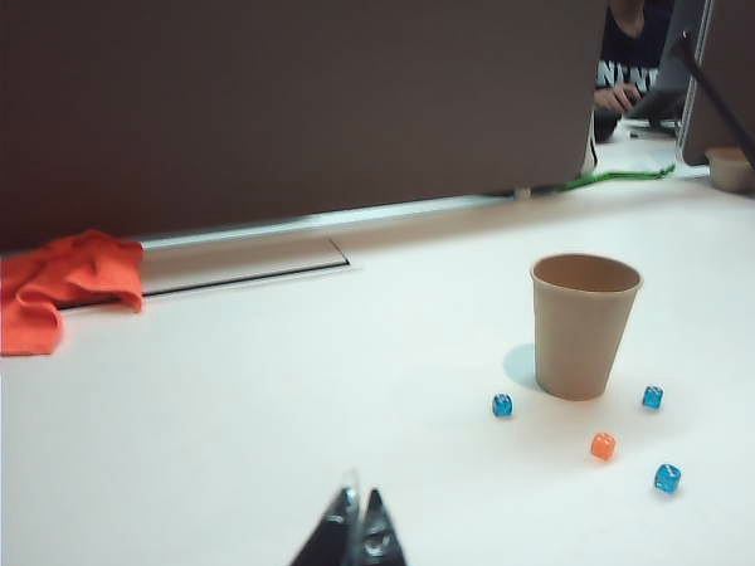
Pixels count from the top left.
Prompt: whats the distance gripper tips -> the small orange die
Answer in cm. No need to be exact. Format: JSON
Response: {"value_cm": 30}

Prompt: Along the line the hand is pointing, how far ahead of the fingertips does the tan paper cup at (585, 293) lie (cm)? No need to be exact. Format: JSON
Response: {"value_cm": 26}

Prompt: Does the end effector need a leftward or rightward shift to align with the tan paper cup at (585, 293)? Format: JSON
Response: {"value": "right"}

